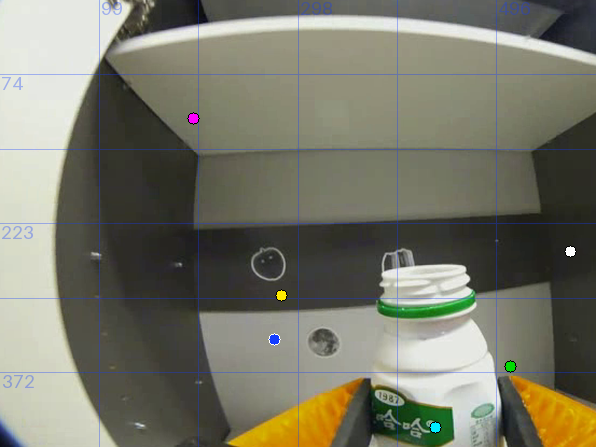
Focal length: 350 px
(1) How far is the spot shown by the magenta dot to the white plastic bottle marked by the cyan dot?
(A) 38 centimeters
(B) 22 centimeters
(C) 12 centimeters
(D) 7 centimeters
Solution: (A)
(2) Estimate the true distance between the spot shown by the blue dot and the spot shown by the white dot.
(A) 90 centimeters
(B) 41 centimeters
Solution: (B)
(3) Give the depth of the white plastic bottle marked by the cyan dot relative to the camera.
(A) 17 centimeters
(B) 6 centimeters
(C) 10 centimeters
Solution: (C)
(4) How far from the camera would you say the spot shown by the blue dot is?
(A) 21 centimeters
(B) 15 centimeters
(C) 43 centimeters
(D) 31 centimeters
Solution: (C)
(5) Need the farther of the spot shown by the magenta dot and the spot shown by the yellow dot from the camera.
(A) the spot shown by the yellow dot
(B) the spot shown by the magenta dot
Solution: (A)
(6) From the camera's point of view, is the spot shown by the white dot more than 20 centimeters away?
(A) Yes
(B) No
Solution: (A)
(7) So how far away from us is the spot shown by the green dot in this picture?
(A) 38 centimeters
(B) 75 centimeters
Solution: (A)
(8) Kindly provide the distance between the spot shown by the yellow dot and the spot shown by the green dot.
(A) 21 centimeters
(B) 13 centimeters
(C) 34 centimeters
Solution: (C)
